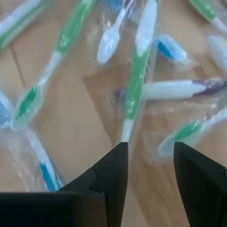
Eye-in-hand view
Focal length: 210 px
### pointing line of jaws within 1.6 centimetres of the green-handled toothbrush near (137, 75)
no

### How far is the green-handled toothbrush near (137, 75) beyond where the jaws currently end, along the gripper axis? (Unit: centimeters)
6.1

